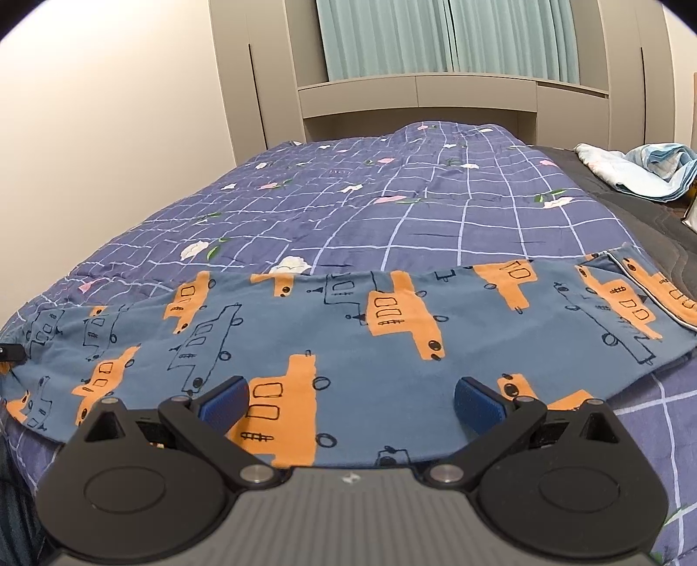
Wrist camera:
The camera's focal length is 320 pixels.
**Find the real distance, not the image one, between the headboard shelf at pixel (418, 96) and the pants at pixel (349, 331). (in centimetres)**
175.0 centimetres.

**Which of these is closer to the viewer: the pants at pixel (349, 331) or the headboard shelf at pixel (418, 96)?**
The pants.

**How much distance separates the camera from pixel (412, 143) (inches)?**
34.7 inches.

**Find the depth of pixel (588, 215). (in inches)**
12.1 inches.

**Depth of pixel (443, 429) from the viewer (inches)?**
5.4 inches.

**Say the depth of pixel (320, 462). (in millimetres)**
127 millimetres.

